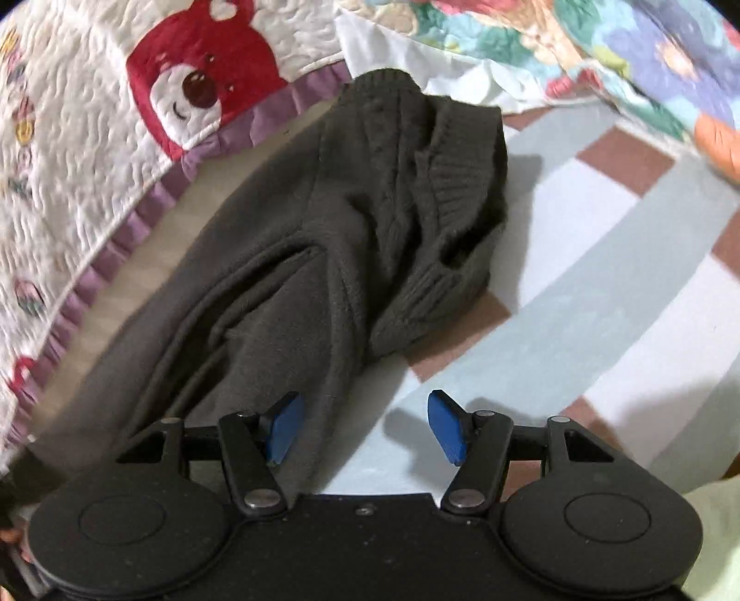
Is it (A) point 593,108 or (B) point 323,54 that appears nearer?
(A) point 593,108

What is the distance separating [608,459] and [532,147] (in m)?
0.27

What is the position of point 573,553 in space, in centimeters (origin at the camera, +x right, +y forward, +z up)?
(3.3, 3.7, -3.7)

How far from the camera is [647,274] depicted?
0.15 metres

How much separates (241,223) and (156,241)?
265mm

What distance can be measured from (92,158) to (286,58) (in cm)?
28.2

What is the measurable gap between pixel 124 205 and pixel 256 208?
0.883 feet

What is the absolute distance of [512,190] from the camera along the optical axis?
234 millimetres

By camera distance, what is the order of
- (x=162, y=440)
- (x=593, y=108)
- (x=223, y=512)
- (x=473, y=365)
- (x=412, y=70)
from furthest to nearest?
(x=412, y=70)
(x=593, y=108)
(x=473, y=365)
(x=162, y=440)
(x=223, y=512)

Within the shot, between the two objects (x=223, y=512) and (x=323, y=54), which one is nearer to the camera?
(x=223, y=512)

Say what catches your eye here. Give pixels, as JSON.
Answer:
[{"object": "dark sweater", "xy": [296, 258]}]

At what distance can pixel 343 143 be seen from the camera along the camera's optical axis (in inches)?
9.60

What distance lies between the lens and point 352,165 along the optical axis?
24.5 centimetres

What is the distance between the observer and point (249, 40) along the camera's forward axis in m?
0.29

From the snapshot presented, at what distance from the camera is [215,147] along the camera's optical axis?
336 mm

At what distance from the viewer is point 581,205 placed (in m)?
0.20

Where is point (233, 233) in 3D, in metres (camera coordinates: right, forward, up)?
(-0.106, 0.262, 0.072)

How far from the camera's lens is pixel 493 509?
0.180ft
